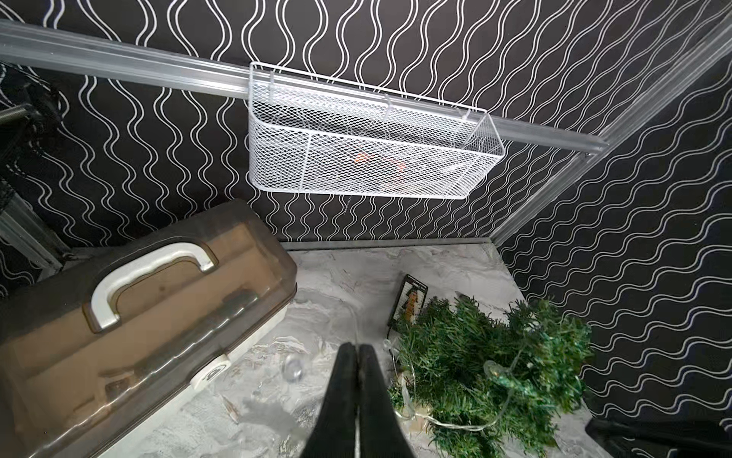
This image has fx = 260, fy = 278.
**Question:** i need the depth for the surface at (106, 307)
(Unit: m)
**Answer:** 0.297 m.

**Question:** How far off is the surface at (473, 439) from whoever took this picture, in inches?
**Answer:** 11.7 in.

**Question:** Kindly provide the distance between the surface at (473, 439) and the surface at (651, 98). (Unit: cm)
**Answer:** 74.5 cm.

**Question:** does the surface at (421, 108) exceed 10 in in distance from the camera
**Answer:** Yep.

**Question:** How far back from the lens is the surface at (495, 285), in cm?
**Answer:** 79.4 cm.

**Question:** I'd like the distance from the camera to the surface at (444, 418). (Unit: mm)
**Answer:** 329 mm.

